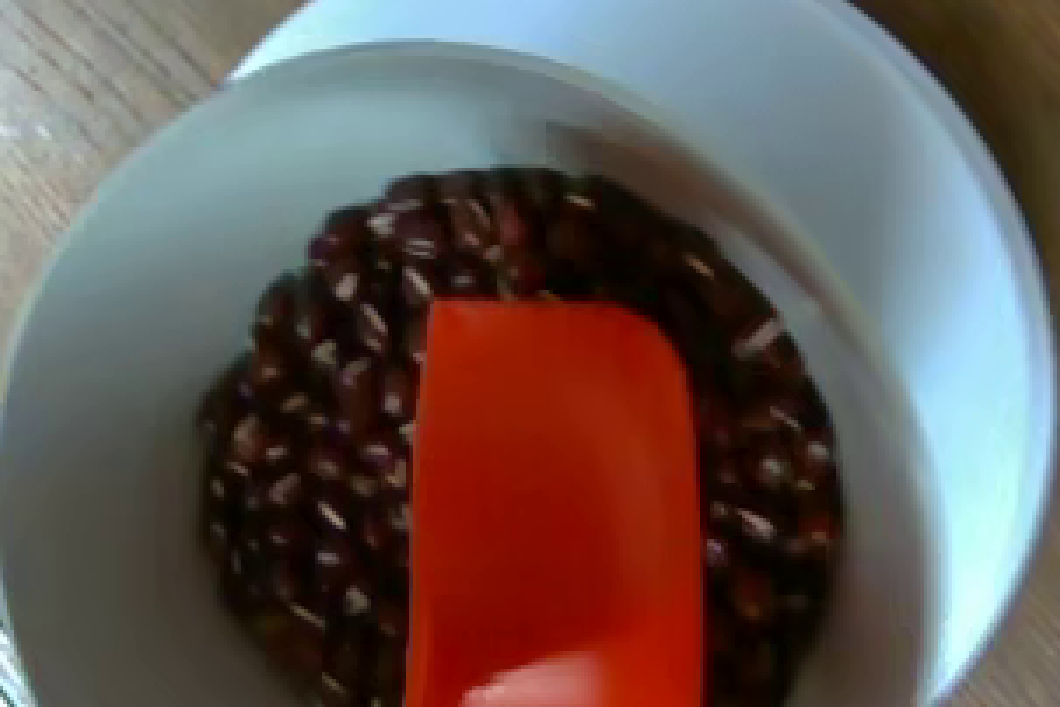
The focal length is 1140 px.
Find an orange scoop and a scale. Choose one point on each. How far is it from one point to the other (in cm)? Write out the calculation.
Orange scoop: at (554, 663), depth ≈ 12.0 cm
Scale: at (648, 5), depth ≈ 16.0 cm
Gap in the image plane ≈ 8.5 cm
Depth gap = 16.0 − 12.0 = 4.0 cm
Total distance = √(gap in the image plane² + depth gap²) = √(8.5² + 4.0²) = 9.4 cm
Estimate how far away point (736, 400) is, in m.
0.151
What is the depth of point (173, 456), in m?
0.182
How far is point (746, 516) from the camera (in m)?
0.152
